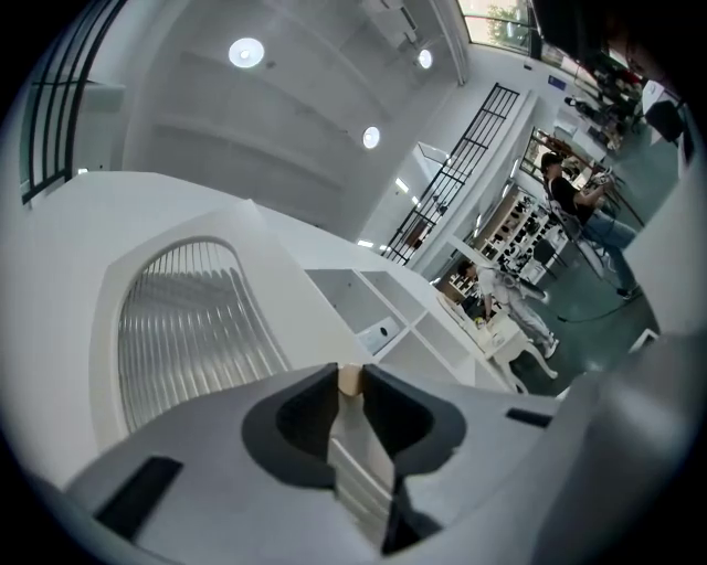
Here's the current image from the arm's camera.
* **the spot at pixel (392, 169) distance to camera:** 4.8 m
* **real distance the spot at pixel (455, 182) to the spot at pixel (224, 181):** 5.8 m
* **the spot at pixel (455, 182) distance from viewpoint:** 3.7 m
* **real distance the spot at pixel (419, 341) to the spot at pixel (400, 296):** 0.3 m
* **lens-to-spot at pixel (224, 181) distance:** 2.9 m
* **distant one of the spot at pixel (357, 291), the spot at pixel (400, 296):** The spot at pixel (400, 296)
